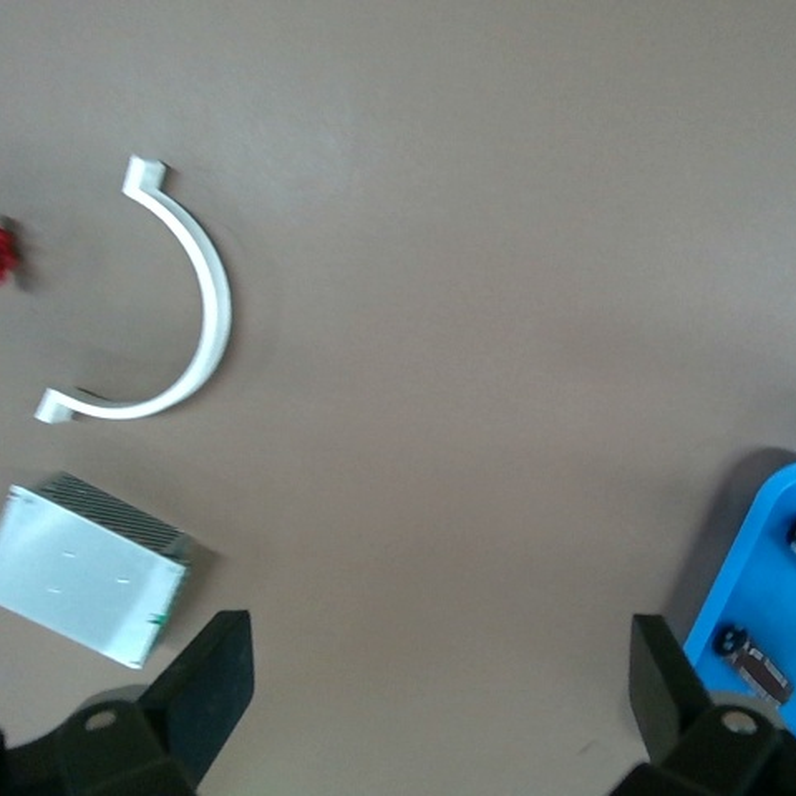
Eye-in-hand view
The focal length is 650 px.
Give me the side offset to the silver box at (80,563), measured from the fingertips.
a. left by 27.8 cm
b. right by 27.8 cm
a
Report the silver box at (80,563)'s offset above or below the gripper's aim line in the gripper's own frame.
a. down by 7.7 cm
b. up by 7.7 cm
a
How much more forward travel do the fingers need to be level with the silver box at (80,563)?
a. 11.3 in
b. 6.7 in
a
